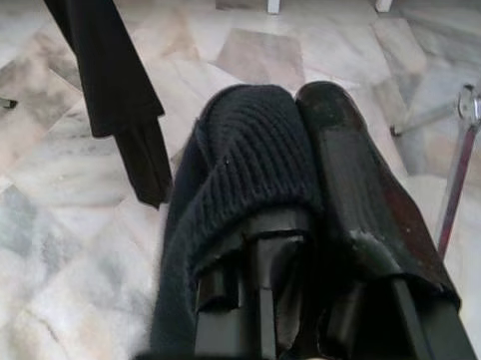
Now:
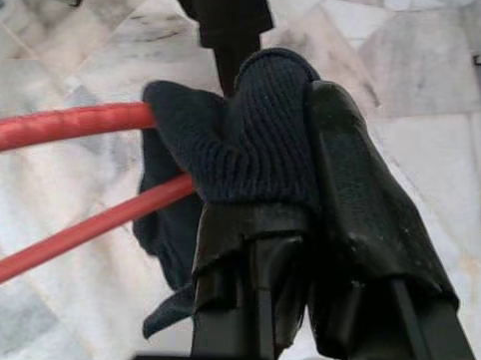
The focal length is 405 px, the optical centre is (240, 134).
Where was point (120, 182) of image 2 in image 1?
[50, 285]
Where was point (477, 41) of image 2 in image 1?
[392, 115]
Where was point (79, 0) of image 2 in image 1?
[14, 102]
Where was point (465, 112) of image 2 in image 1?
hidden
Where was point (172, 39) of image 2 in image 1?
hidden
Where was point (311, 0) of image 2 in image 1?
hidden
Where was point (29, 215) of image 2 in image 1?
out of view
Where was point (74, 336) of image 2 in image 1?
out of view
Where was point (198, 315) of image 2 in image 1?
on the gripper
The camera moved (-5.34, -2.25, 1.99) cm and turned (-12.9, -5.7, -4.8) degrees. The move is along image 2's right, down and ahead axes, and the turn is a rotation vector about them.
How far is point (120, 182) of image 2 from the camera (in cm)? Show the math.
Match in image 1: (50, 285)
Lens distortion: small
Without the rotation = (50, 285) rotated by (12.9, 5.7, 4.8) degrees = (98, 171)
Disparity in x = 98 - 120 = -22 px
Pixels from centre = 98 - 240 = -142 px
Depth = (focal length · move right - pixels from centre · move ahead) / disparity = (405 · (-5.34) - (-142) · 1.99) / (-22) = (-2162.7 - (-282.58)) / (-22) = -1880.12 / (-22) = 85.5 cm
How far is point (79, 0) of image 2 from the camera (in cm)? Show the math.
Match in image 1: (14, 102)
Lens distortion: small
Without the rotation = (14, 102) rotated by (12.9, 5.7, 4.8) degrees = (62, -7)
Disparity in x = 62 - 79 = -17 px
Pixels from centre = 62 - 240 = -178 px
Depth = (focal length · move right - pixels from centre · move ahead) / disparity = (405 · (-5.34) - (-178) · 1.99) / (-17) = (-2162.7 - (-354.22)) / (-17) = -1808.48 / (-17) = 106.4 cm
